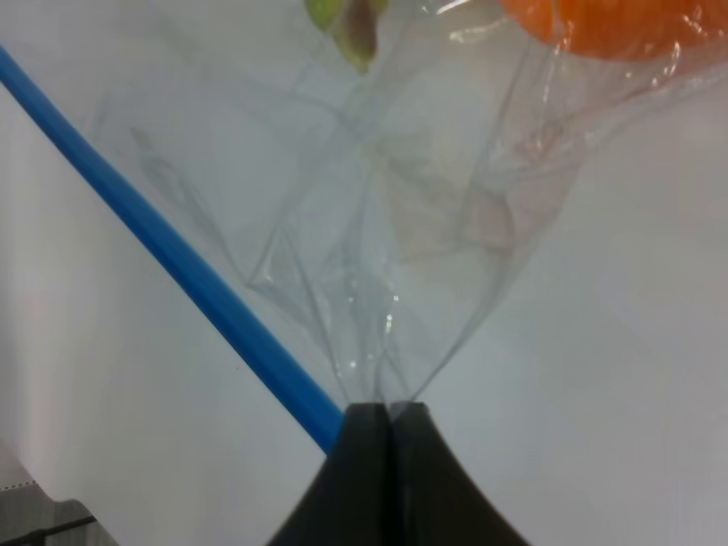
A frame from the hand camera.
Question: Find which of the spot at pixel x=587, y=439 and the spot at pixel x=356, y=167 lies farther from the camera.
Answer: the spot at pixel x=356, y=167

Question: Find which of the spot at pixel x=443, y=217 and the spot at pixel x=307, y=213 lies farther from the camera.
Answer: the spot at pixel x=307, y=213

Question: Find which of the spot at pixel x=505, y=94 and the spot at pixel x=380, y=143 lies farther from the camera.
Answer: the spot at pixel x=380, y=143

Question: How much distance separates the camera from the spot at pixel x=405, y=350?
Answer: ~11.3 in

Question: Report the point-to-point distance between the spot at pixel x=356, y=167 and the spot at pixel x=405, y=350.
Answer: ~3.3 in

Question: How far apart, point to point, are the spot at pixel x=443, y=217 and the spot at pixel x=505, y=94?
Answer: ~2.0 in

